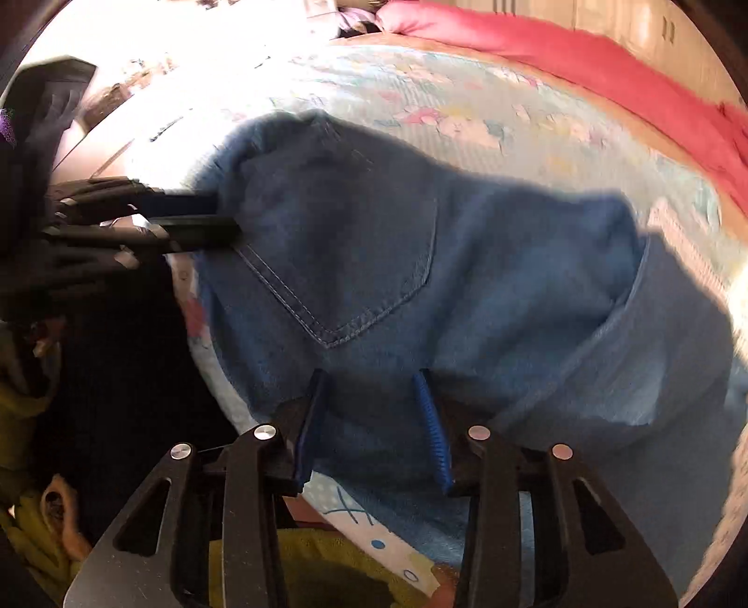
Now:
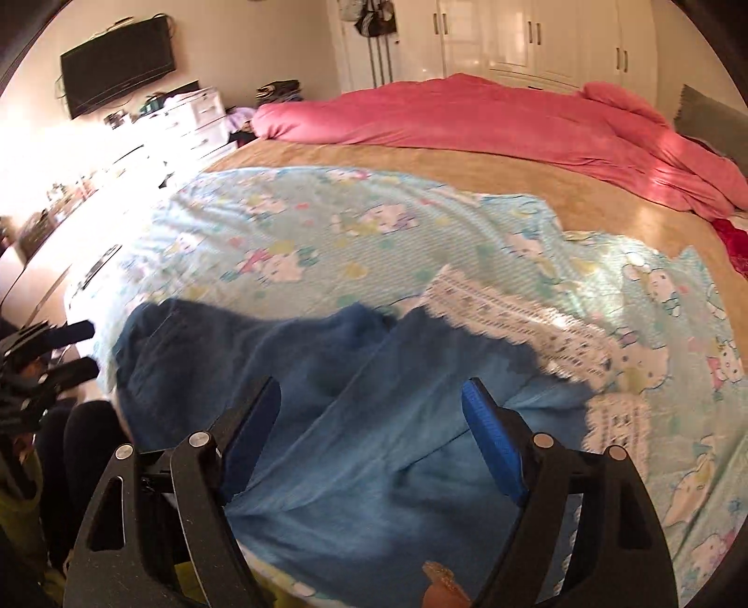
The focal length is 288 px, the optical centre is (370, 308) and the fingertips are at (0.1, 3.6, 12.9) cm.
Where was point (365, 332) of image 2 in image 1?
[613, 231]
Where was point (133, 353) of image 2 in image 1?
[240, 177]
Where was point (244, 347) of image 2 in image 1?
[451, 196]
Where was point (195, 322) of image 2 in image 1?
[358, 146]
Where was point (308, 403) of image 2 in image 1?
[583, 300]
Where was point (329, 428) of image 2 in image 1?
[618, 343]
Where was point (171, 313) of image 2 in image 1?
[317, 123]
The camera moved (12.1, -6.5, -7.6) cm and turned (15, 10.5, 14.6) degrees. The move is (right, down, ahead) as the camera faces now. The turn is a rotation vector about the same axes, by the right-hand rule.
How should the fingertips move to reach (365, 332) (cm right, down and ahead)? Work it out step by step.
In image 1: (613, 231)
Lens distortion: too large to triangulate
Estimated depth ~ 24.3 cm
Right of the camera = (x - centre x) * depth / focal length = (365 - 370) * 24.3 / 288 = -0.4 cm
Down from the camera = (y - centre y) * depth / focal length = (332 - 308) * 24.3 / 288 = 2.0 cm
From the fingertips = (right, down, depth) - fingertips = (-0.4, 2.0, 24.3) - (0.1, 3.6, 12.9) = (-0.5, -1.6, 11.4) cm
If I closed now, would that point be between the fingertips? no
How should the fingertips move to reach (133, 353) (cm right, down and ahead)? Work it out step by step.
In image 1: (240, 177)
Lens distortion: too large to triangulate
Estimated depth ~ 21.3 cm
Right of the camera ~ -23.9 cm
Down from the camera ~ 4.6 cm
From the fingertips = (right, down, depth) - fingertips = (-23.9, 4.6, 21.3) - (0.1, 3.6, 12.9) = (-24.0, 1.0, 8.4) cm
If I closed now, would that point be between the fingertips? no
